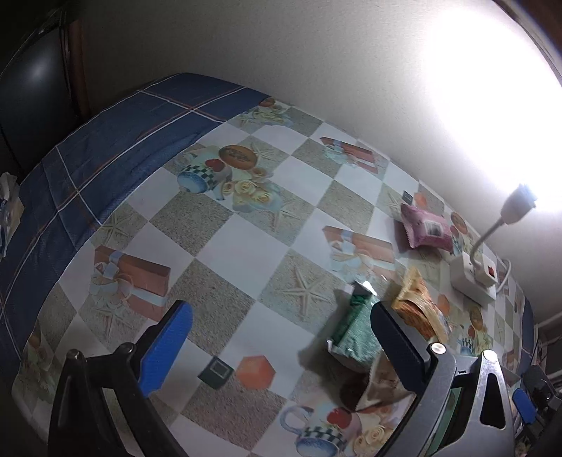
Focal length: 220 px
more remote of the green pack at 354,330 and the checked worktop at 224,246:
the checked worktop
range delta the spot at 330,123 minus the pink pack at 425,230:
115 millimeters
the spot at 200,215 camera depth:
205 millimeters
